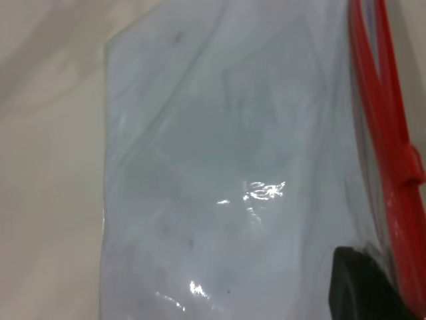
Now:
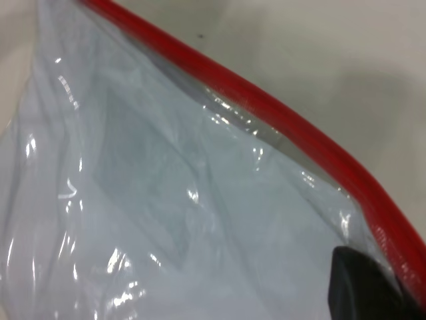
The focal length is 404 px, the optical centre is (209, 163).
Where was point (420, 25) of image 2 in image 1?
out of view
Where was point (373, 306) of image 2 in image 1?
on the gripper
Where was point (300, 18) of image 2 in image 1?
out of view
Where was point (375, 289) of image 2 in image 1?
on the gripper
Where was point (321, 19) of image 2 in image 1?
out of view
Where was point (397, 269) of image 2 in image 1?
on the gripper
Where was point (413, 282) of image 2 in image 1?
on the gripper
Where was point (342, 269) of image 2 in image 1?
on the gripper
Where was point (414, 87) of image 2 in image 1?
out of view
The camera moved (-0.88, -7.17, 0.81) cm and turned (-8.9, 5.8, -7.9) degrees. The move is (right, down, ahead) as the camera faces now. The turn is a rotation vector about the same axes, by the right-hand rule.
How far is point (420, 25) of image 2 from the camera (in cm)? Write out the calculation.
Match in image 1: out of view, so can't triangulate
Estimated depth: about 20.5 cm
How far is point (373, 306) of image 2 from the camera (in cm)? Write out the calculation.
Match in image 1: it moves with the camera, so can't triangulate
Estimated depth: about 9.1 cm
